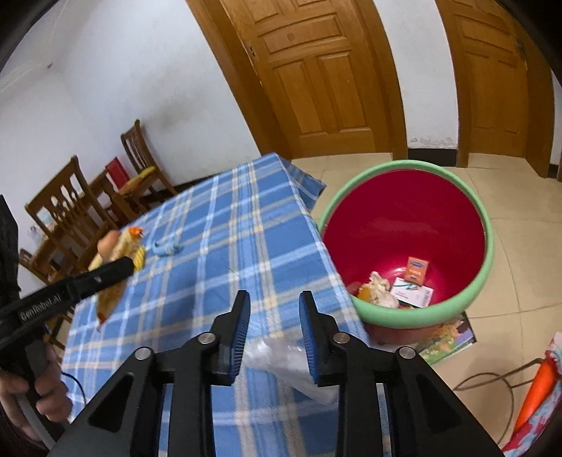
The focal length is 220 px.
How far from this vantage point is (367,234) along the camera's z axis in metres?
0.37

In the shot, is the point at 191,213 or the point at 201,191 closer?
the point at 191,213

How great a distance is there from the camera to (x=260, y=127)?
4.176ft

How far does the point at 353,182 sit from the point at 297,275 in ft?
0.60

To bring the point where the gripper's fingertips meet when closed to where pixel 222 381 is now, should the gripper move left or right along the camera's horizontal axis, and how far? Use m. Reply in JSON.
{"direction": "left", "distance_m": 0.021}

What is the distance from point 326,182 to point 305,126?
48.1 cm

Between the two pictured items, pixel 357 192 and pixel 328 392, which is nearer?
pixel 328 392

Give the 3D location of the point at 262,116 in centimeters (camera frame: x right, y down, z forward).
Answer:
(-8.7, -81.9, 127.5)

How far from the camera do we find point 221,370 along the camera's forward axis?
0.211 ft

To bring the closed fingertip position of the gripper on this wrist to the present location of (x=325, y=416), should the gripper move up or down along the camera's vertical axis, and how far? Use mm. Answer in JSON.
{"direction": "down", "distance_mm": 85}

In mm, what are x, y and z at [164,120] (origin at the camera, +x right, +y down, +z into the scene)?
(-906, -970, 1396)

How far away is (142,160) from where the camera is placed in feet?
5.38

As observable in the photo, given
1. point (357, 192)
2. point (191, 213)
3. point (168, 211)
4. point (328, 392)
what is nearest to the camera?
point (328, 392)

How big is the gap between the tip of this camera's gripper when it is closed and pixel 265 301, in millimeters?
75

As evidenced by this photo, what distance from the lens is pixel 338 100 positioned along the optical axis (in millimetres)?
1164

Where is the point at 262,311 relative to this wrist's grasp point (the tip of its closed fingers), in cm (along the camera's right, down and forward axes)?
(-1.3, 2.9, 6.4)

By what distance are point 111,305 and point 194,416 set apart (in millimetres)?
140

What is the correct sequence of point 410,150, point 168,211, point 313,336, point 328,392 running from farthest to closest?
1. point 410,150
2. point 168,211
3. point 328,392
4. point 313,336

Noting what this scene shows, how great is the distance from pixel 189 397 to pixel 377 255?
0.42 metres

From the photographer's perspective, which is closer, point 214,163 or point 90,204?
point 90,204

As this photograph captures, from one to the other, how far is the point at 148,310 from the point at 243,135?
54.53 inches

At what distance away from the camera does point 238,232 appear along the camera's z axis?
0.29 meters

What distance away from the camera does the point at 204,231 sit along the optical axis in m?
0.33

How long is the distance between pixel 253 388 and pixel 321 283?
0.362 feet

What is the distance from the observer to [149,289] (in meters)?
0.28

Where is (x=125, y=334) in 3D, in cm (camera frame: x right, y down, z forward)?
(-21.2, 13.2, 23.1)

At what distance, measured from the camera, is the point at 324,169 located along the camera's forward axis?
1.41 m
